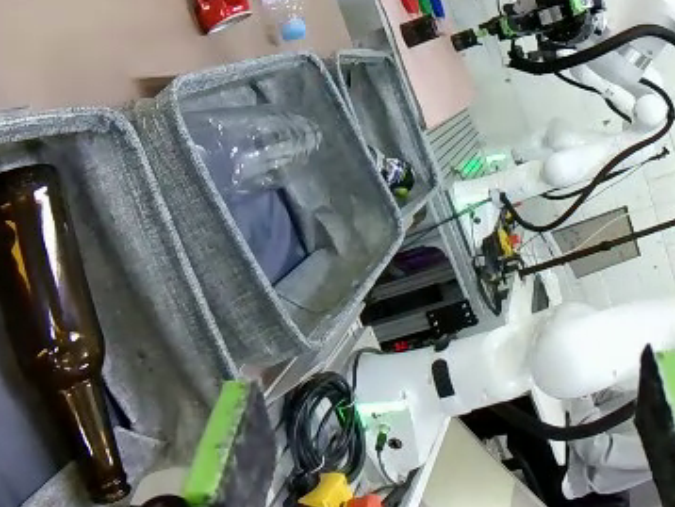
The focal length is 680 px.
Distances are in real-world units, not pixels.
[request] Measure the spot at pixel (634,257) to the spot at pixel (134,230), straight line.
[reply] Roughly 333.6 centimetres.
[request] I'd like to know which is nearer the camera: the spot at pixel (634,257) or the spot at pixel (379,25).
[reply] The spot at pixel (379,25).
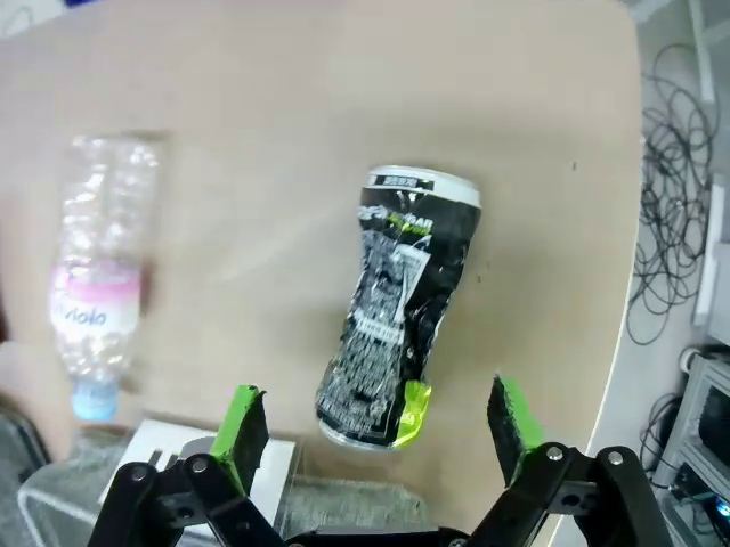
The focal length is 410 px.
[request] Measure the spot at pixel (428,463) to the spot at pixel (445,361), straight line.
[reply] Roughly 7.1 centimetres.
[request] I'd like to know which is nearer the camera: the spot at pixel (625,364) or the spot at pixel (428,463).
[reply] The spot at pixel (428,463).
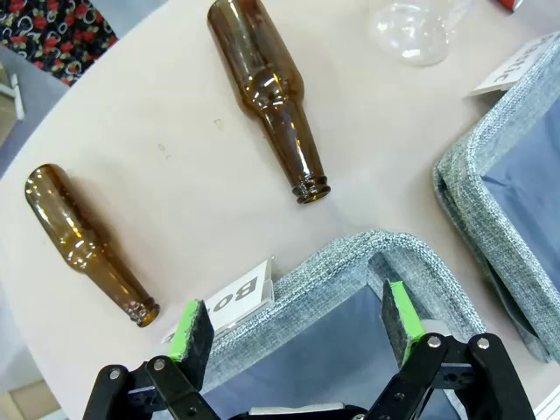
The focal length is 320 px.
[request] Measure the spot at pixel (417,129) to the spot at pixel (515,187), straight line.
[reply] Roughly 10.4 centimetres.
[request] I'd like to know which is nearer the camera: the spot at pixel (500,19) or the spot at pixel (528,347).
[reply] The spot at pixel (528,347).
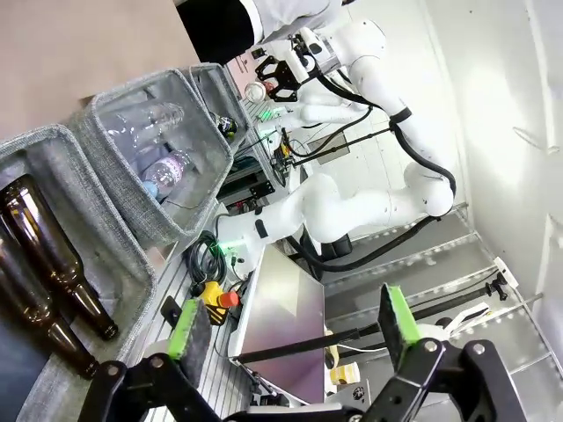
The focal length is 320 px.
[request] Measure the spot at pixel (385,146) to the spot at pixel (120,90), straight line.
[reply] Roughly 342.7 centimetres.
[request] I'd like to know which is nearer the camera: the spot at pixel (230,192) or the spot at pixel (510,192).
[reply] The spot at pixel (230,192).
